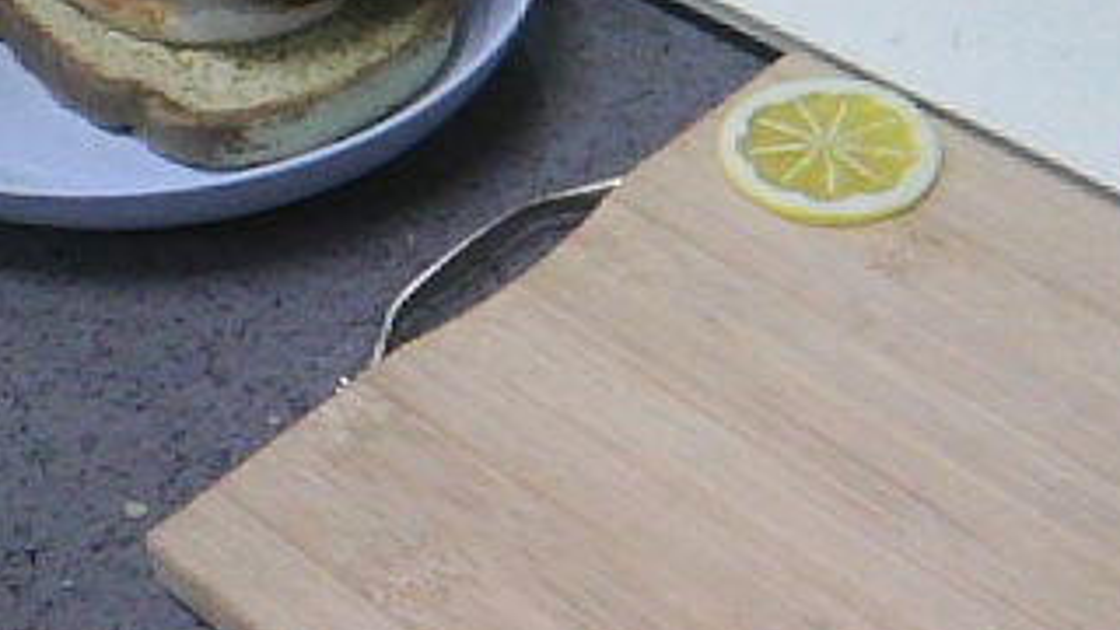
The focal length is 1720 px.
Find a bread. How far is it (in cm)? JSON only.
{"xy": [211, 106], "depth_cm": 45.5}
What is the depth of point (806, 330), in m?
0.42
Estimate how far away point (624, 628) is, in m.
0.36
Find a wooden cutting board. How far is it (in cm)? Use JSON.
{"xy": [757, 533], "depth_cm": 37.6}
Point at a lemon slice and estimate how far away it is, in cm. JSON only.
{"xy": [834, 152], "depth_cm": 45.3}
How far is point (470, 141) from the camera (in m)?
0.49
